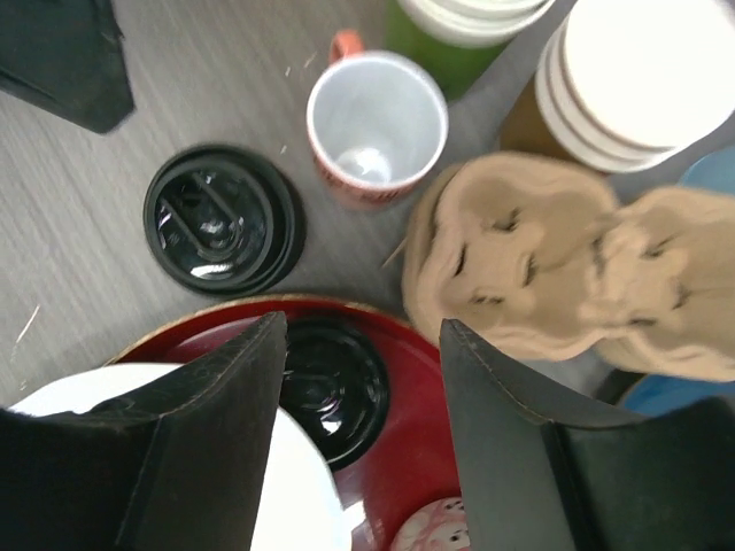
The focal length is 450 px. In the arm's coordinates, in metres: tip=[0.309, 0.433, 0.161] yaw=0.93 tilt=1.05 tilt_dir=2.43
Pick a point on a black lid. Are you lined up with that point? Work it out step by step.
Black lid: pixel (223, 215)
Going straight down, the gripper lands at: (339, 338)
Gap right in the image: about -0.066 m
Gap up in the image: about 0.065 m
Image right, in the arm's axes = (cos(yaw), sin(yaw)) = (cos(0.93), sin(0.93)) = (0.598, 0.802)
Image up, in the arm's axes = (-sin(yaw), cos(yaw)) = (-0.802, 0.598)
Move = gap right * image right + gap up * image up = -0.066 * (0.598, 0.802) + 0.065 * (-0.802, 0.598) = (-0.092, -0.014) m
Goal = tip + move = (0.309, 0.433) + (-0.092, -0.014) = (0.217, 0.419) m
Length of the move = sqrt((-0.092)^2 + (-0.014)^2) = 0.093 m
Lined up (within 0.02 m)? 0.093 >= 0.02, so no
